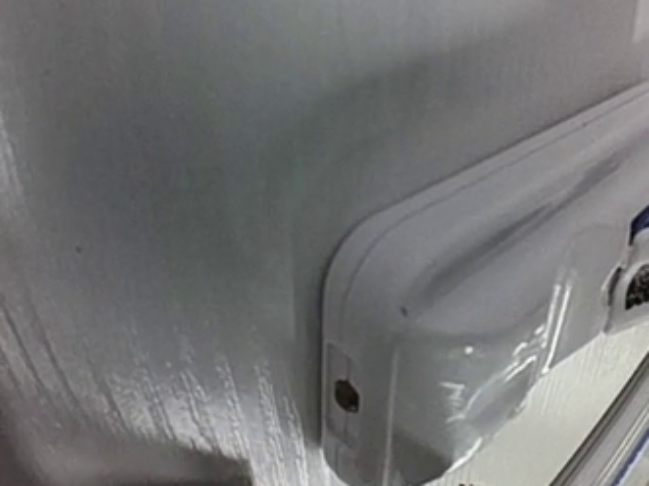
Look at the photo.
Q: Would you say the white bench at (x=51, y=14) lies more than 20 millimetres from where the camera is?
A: yes
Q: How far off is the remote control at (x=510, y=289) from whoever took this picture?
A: 87 millimetres
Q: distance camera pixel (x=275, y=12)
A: 63 millimetres
